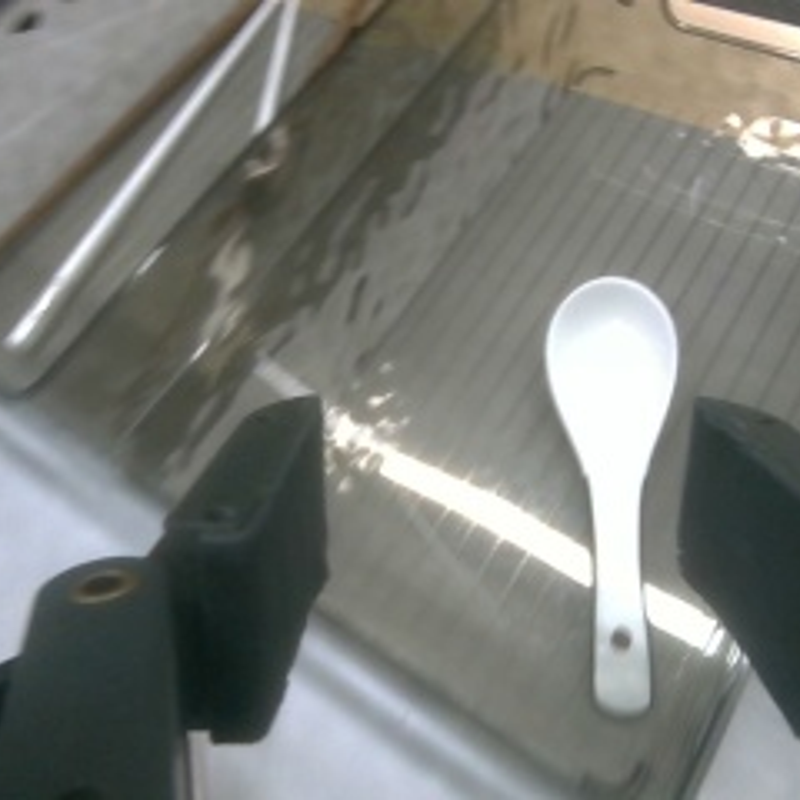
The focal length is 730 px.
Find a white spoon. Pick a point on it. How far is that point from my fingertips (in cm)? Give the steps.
Where the fingertips would meet: pixel (496, 442), depth ~ 11.2 cm
White spoon: pixel (615, 345), depth ~ 24.0 cm
Ahead = object depth - fingertip depth = 24.0 - 11.2 = 12.8 cm
Right of the fingertips ~ 4.9 cm
Down from the fingertips ~ -2.5 cm
Total distance = sqrt(ahead**2 + right**2 + down**2) = sqrt(12.8**2 + 4.9**2 + (-2.5)**2) = 13.9 cm
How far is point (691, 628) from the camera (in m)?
0.215
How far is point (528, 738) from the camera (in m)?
0.211
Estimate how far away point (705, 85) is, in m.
0.295
